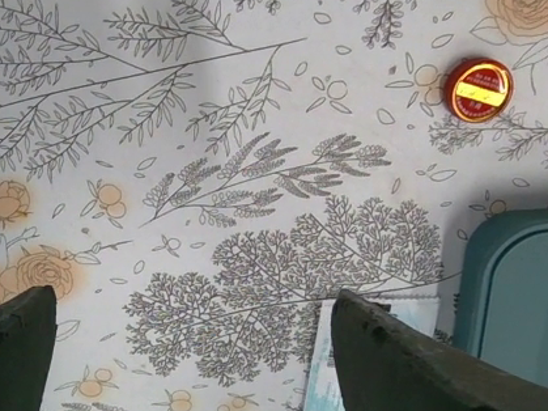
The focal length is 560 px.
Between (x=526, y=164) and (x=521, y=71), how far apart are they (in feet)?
0.14

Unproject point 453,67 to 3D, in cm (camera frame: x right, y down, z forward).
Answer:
(7.2, -5.6, 24.4)

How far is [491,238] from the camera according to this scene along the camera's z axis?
0.830 ft

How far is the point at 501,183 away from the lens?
26.7 centimetres

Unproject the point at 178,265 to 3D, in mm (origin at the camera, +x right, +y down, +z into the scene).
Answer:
(-45, 28, 258)

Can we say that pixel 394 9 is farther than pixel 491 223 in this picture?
No

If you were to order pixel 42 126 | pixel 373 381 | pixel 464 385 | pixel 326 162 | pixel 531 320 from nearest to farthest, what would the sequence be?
pixel 464 385 → pixel 373 381 → pixel 42 126 → pixel 326 162 → pixel 531 320

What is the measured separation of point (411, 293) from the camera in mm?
281

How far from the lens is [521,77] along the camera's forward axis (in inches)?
9.86

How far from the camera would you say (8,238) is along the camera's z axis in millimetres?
241

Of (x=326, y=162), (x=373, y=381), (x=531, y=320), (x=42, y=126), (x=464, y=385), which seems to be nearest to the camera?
(x=464, y=385)

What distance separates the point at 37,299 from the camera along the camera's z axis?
12.6 centimetres

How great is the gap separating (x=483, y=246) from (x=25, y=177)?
7.89 inches

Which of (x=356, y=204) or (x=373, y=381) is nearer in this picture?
(x=373, y=381)

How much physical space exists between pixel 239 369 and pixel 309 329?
4.1 cm

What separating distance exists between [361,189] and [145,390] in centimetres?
14.8

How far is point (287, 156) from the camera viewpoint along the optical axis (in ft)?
0.81

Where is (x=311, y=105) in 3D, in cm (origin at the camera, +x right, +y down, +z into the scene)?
(1.5, -4.1, 24.1)

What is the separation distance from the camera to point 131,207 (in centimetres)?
24.5

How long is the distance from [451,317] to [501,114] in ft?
0.33

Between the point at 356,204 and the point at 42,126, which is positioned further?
the point at 356,204

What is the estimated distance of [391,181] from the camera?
10.18 inches

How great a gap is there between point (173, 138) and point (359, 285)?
11.3 centimetres
